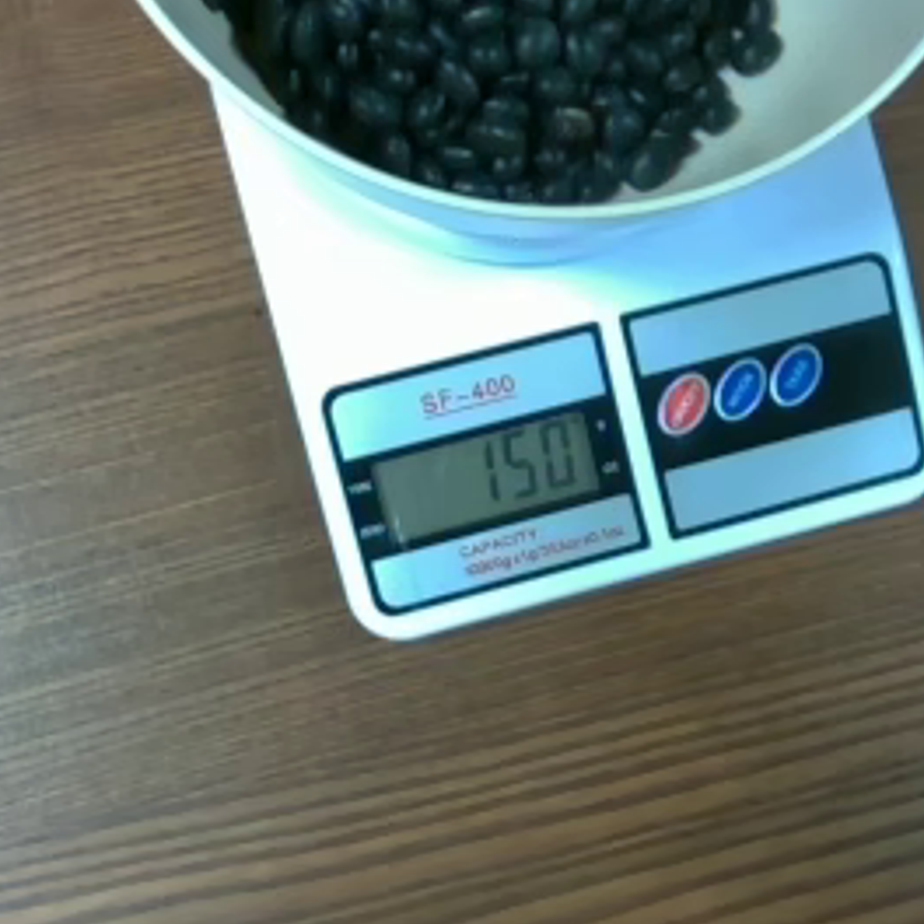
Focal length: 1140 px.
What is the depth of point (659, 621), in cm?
29.2
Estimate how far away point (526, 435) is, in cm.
27.1
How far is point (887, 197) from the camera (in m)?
0.275
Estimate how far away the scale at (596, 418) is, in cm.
27.5
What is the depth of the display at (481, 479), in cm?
27.2
